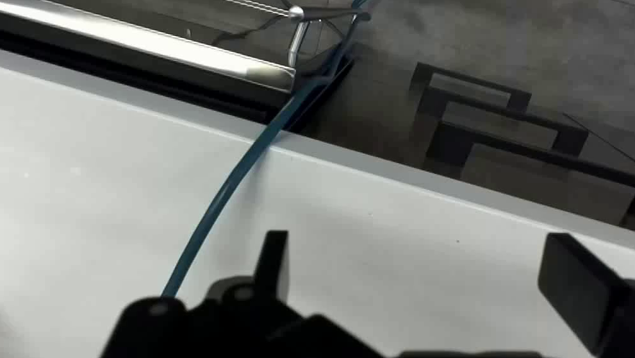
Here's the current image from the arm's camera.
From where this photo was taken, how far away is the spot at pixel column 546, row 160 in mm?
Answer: 1057 mm
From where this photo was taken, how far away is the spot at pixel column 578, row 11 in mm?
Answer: 1066 mm
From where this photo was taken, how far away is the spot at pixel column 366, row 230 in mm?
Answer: 327 mm
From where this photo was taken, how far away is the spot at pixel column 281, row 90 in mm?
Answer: 354 mm
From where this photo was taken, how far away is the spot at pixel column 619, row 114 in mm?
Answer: 1118 mm
